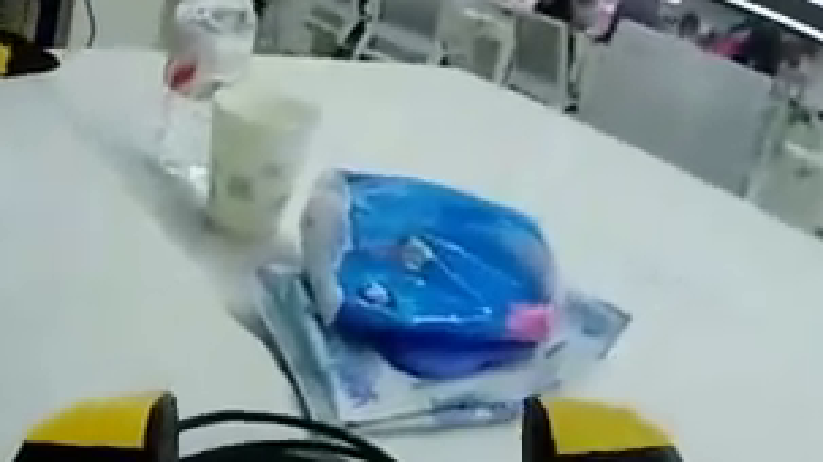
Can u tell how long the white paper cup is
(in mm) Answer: 99mm.
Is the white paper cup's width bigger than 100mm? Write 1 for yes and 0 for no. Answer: 0
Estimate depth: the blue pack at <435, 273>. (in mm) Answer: 300mm.
